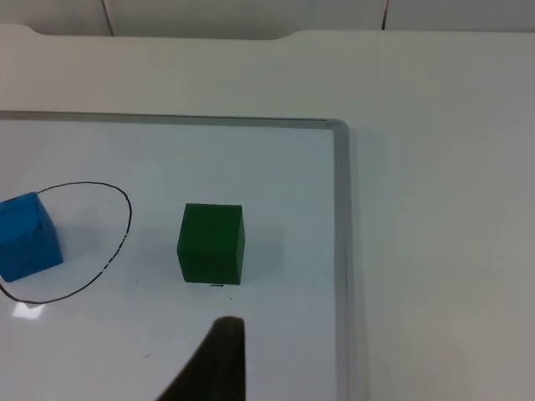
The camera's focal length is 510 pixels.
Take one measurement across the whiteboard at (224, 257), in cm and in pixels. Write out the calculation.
True size ≈ 25.1 cm
Opposite edges: (64, 257), (346, 257)
Apparent size = 346 - 64 = 282 px
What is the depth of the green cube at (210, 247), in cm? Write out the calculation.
True size ≈ 6.6 cm
Opposite edges: (209, 282), (212, 204)
Apparent size = sqrt((212 - 209)^2 + (282 - 204)^2) = 78 px
Distance = focal length * true size / apparent size = 510 * 6.6 / 78 = 43.2 cm
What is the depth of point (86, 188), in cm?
51.5
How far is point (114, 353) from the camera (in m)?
0.396
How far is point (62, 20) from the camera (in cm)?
75.1
